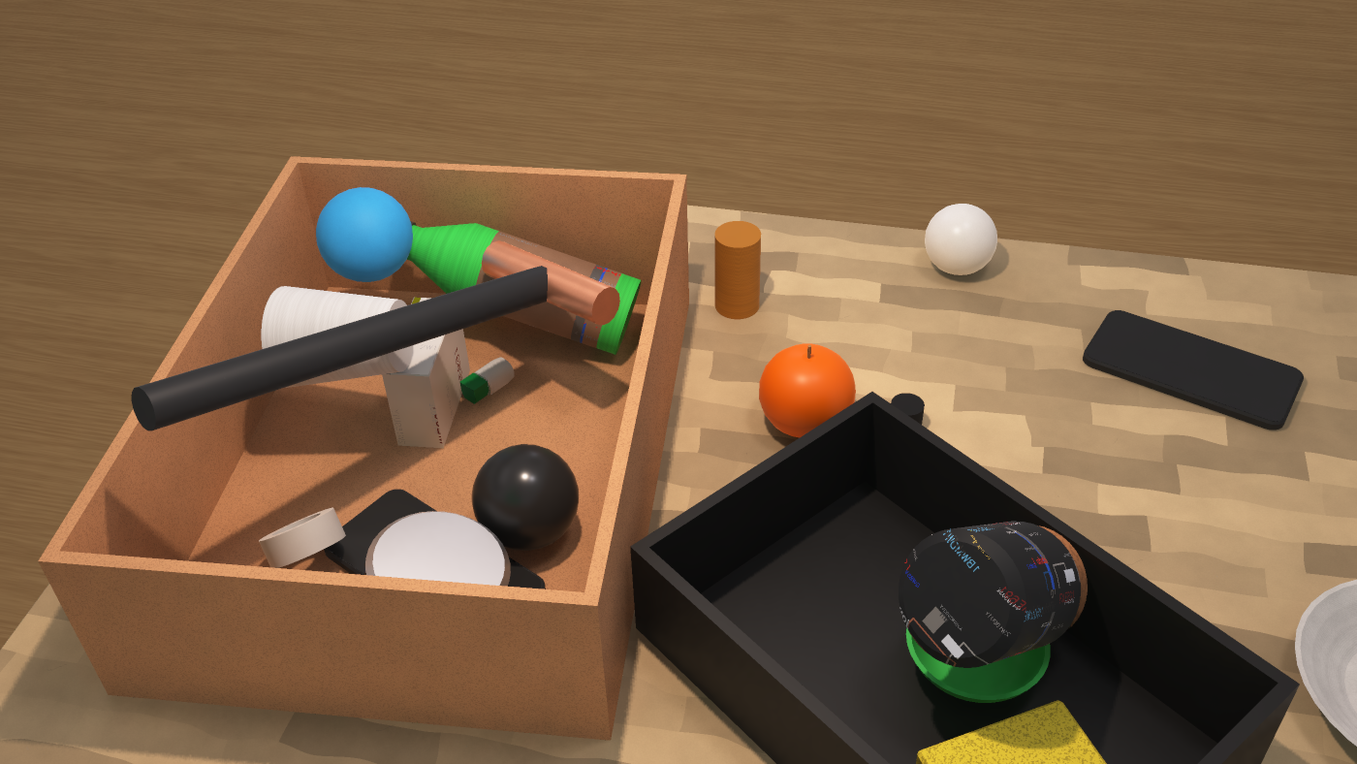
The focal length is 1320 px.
Query: I'd like to know the width of the jar at (991, 591). Report lengths in centimeters. Return JSON.
Result: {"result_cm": 6.8}
Query: Which has more distance from the camera: the plug at (487, 380) or the jar at (991, 591)? Return JSON.
Result: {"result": "plug"}
